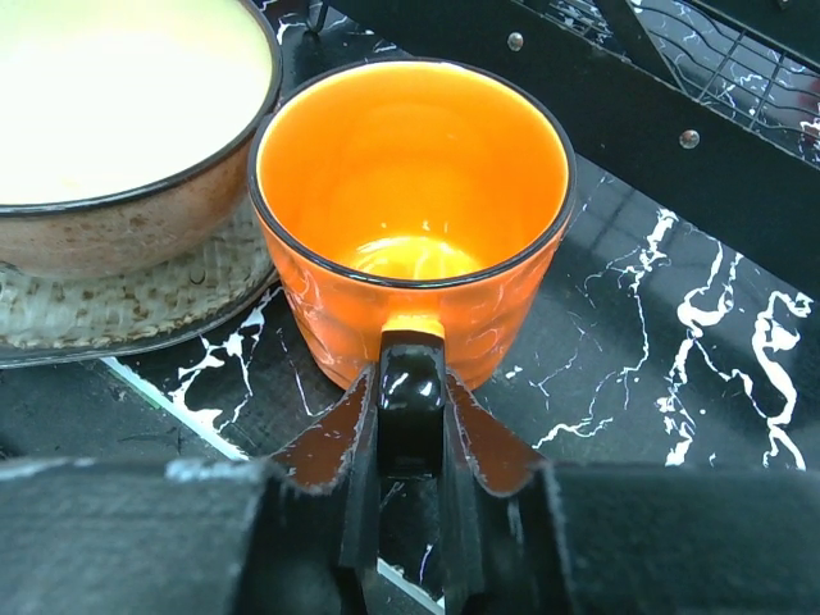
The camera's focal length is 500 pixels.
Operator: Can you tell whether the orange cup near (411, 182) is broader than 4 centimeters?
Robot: Yes.
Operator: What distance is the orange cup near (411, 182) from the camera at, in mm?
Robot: 183
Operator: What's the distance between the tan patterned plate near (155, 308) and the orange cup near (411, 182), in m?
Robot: 0.104
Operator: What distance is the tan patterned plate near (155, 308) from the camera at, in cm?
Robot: 18.2
